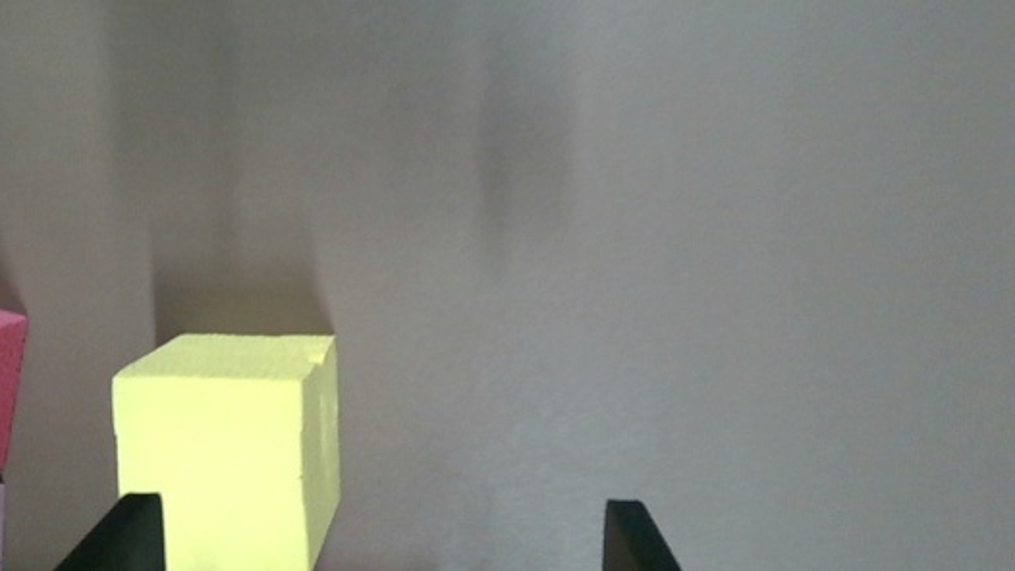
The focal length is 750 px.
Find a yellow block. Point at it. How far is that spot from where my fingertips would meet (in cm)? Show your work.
Where the fingertips would meet: pixel (385, 537), depth ~ 16.4 cm
Yellow block: pixel (222, 419), depth ~ 22.1 cm
Forward = object depth - fingertip depth = 22.1 - 16.4 = 5.7 cm
Right of the fingertips ~ -5.2 cm
Down from the fingertips ~ -1.4 cm
Distance = sqrt(forward**2 + right**2 + down**2) = sqrt(5.7**2 + (-5.2)**2 + (-1.4)**2) = 7.8 cm
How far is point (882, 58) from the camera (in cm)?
25.9
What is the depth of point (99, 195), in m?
0.28
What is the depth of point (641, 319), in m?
0.27
